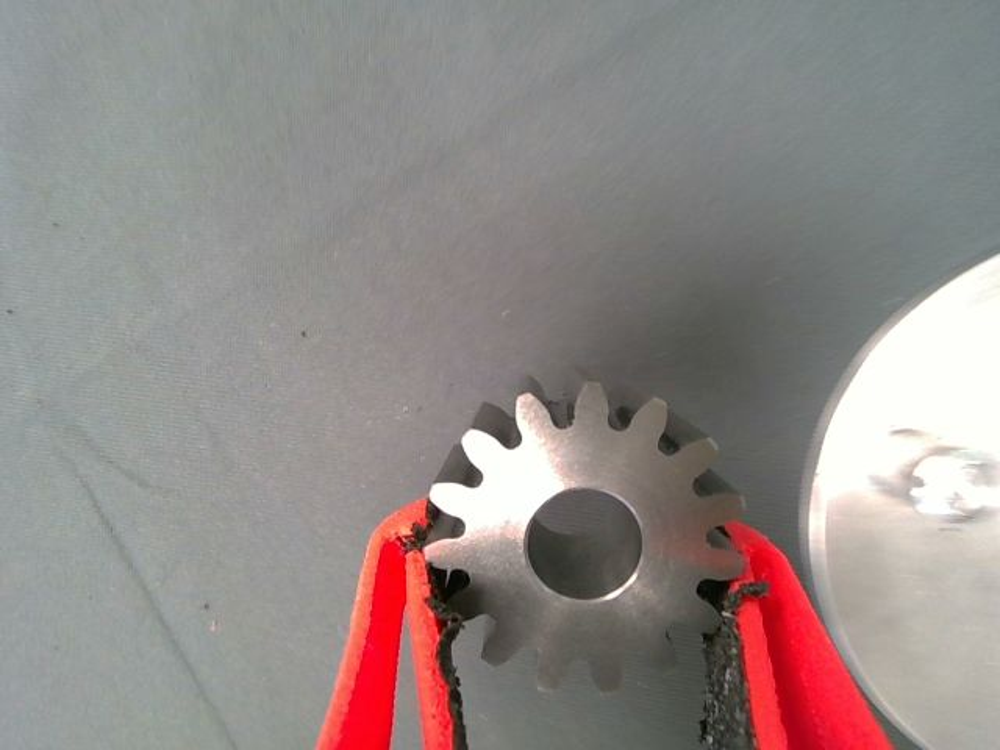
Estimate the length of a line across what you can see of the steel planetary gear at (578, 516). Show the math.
Real size ≈ 3.7 cm
Endpoints: (519, 397), (649, 659)
Apparent size = √((649 − 519)² + (659 − 397)²) = 292 px
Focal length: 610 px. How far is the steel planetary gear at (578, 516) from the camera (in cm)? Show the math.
Distance = focal length × real size ÷ apparent size = 610 × 3.7 ÷ 292 = 7.7 cm
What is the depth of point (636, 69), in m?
0.14
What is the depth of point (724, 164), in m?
0.14
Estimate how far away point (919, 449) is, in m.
0.14
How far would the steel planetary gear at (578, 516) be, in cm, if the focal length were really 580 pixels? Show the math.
Distance = focal length × real size ÷ apparent size = 580 × 3.7 ÷ 292 = 7.3 cm
